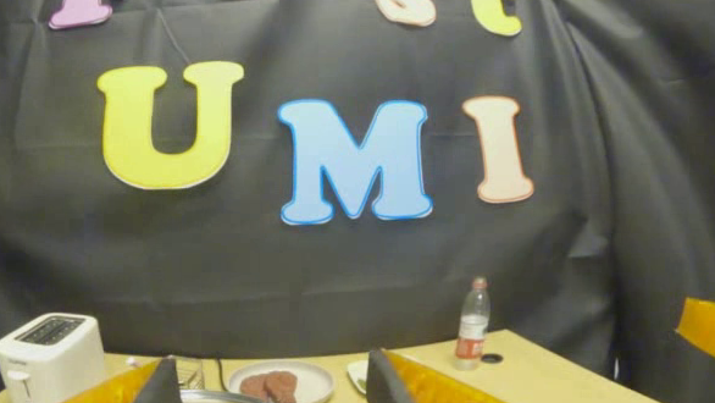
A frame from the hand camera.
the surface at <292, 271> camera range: 902 millimetres.
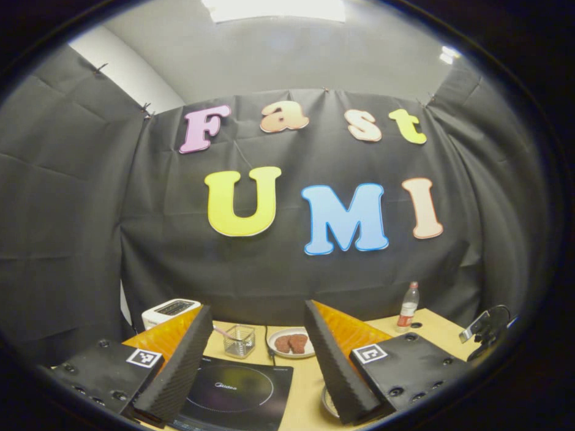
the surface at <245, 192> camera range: 877 millimetres.
